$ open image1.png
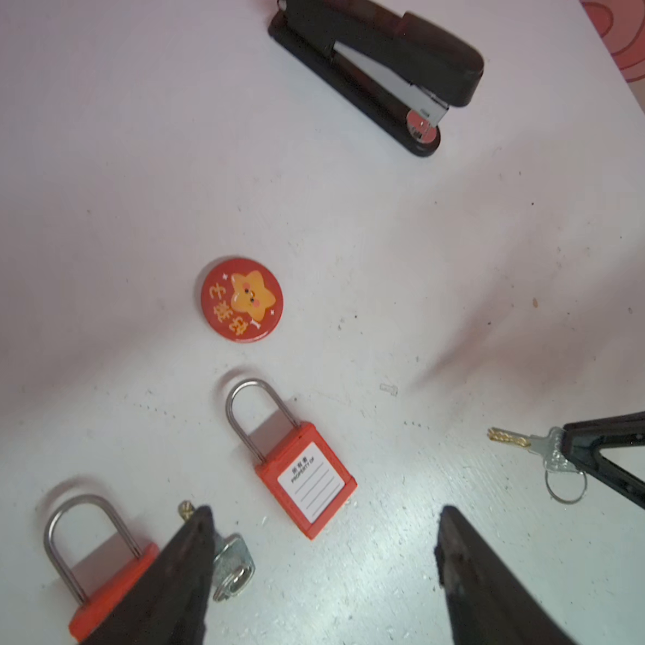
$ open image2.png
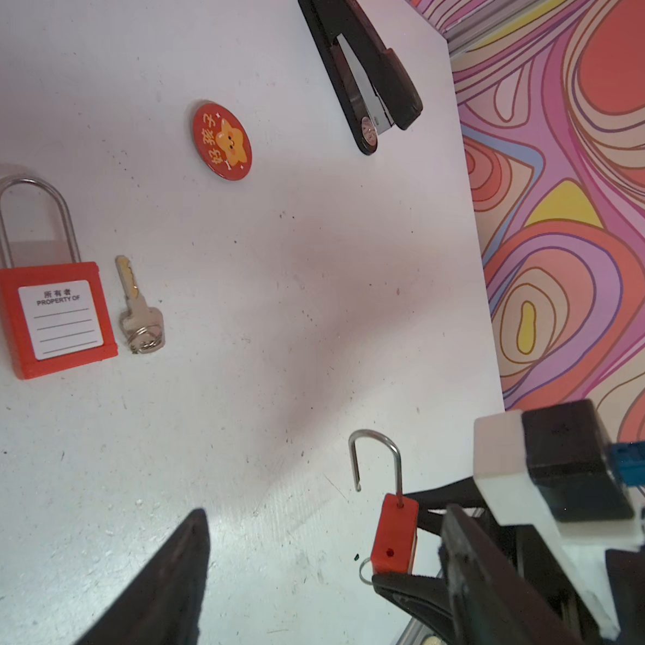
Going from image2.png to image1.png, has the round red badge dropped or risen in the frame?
dropped
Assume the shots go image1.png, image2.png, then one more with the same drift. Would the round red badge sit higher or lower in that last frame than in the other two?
higher
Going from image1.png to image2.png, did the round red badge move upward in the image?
yes
